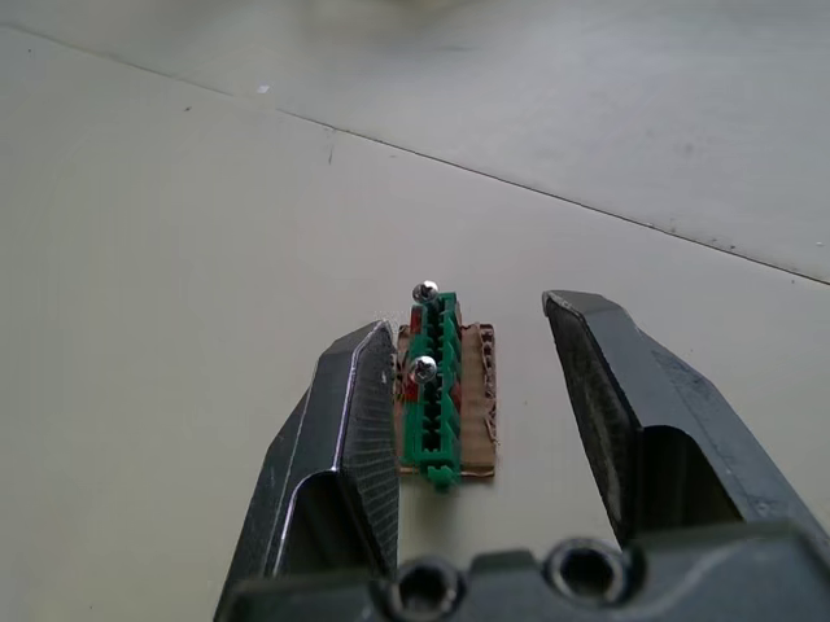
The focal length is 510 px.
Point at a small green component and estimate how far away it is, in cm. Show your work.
Location: (431, 402)
Edge pixels: (431, 481), (433, 299)
Apparent span = √((433 − 431)² + (481 − 299)²) = 182 px
Actual span ≈ 4.4 cm
Depth = focal length × actual span ÷ apparent span = 510 × 4.4 ÷ 182 = 12.3 cm
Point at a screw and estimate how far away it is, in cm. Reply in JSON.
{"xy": [424, 292], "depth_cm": 12.4}
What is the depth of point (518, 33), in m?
0.214
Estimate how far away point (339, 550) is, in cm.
6.6
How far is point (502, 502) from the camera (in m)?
0.117
